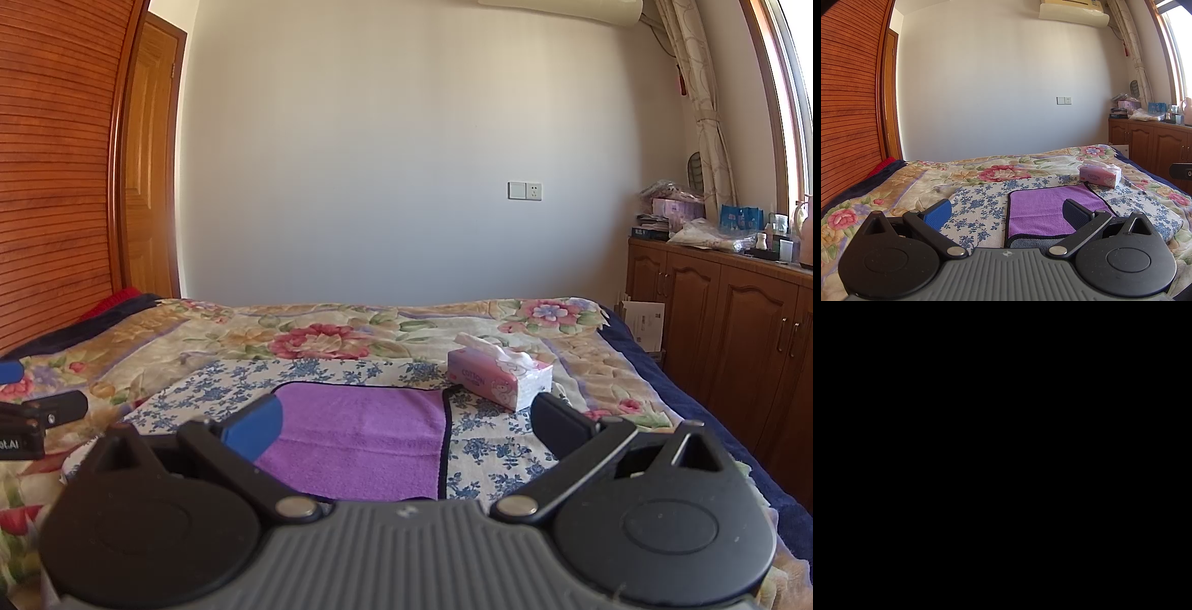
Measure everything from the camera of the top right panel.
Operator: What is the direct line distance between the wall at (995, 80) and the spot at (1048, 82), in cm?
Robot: 59.2 cm
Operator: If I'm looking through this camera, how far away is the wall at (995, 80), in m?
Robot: 1.710 m
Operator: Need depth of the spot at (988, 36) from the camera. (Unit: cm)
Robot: 156.2 cm
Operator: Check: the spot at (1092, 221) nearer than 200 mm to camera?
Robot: Yep
